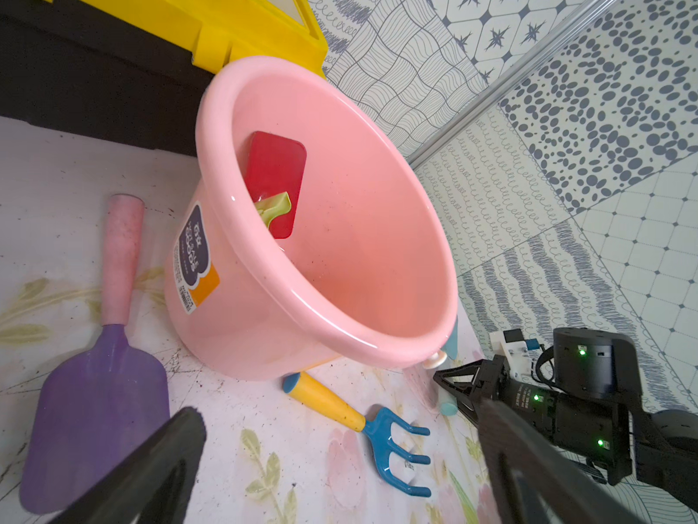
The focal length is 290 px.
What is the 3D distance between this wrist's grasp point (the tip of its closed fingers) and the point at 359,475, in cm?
27.8

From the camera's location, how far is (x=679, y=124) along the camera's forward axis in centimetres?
52.2

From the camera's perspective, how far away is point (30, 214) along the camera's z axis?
0.22 meters

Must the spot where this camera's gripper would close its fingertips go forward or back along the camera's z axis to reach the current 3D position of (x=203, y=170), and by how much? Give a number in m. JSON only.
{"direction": "forward", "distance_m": 0.031}

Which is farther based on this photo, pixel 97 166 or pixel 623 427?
pixel 623 427

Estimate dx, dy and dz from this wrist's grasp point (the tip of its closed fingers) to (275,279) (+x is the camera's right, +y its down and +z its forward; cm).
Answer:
(-2.9, -4.2, 2.6)

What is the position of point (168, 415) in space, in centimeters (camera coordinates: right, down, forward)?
(-13.2, 10.4, 21.3)

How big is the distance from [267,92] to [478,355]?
62.0cm

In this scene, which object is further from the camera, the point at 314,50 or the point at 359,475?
the point at 359,475

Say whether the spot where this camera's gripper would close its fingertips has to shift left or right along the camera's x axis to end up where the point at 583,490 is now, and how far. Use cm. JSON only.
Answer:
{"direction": "right", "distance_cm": 5.1}

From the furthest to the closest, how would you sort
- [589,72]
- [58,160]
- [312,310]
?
[589,72]
[58,160]
[312,310]

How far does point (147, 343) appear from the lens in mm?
237

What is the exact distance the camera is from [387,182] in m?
0.29

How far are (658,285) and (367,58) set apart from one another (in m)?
0.65

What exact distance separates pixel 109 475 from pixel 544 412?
0.41 meters

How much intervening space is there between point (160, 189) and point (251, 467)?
0.868 feet

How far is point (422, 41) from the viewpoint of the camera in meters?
0.56

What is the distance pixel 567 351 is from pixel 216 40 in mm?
432

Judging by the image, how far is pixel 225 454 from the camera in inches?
9.53

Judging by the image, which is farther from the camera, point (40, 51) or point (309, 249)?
point (309, 249)

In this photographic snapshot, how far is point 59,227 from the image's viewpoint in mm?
228

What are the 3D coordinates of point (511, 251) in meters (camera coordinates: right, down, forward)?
(0.381, -0.024, 0.700)

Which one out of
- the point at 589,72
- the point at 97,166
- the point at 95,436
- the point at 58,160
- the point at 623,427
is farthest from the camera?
the point at 589,72

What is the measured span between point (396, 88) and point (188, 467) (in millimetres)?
706

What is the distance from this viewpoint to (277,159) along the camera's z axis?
25.4 centimetres

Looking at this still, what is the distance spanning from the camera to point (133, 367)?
21.9 centimetres

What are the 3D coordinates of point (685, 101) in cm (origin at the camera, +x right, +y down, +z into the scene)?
(58.5, -26.2, 52.0)
